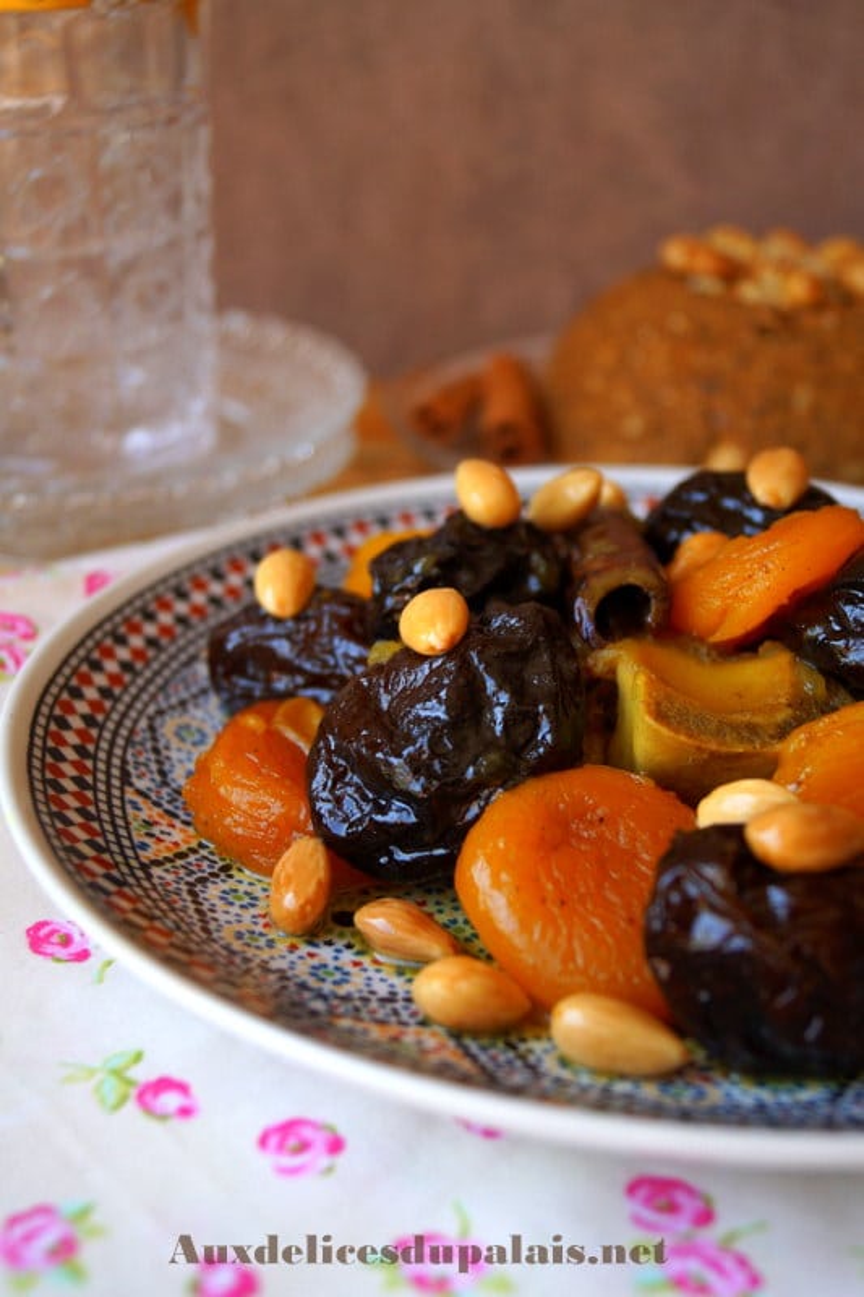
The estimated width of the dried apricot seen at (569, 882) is 3.3 cm.
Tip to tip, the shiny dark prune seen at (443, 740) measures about 4.5 cm.
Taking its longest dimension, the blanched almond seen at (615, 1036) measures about 1.8 cm.
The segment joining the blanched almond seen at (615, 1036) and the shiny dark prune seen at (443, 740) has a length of 5.6 cm.
